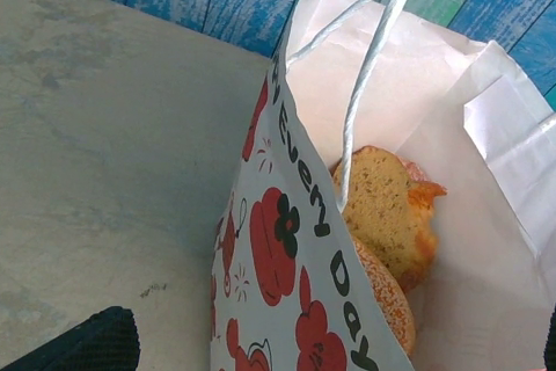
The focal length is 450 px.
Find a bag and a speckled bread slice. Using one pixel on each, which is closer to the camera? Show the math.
Bag: at (309, 363), depth ~ 18.2 cm
Speckled bread slice: at (389, 296), depth ~ 27.3 cm
Comparison: 18.2 < 27.3
Closer to the camera: bag
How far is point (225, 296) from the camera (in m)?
0.28
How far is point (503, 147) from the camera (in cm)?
27.4
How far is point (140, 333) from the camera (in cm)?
34.3
